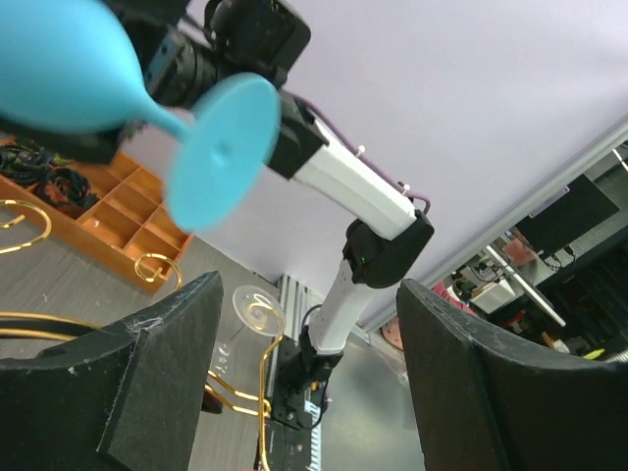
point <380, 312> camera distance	42.8in
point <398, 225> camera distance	19.1in
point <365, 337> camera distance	42.1in
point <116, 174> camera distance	32.5in
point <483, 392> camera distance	2.9in
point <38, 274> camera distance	22.5in
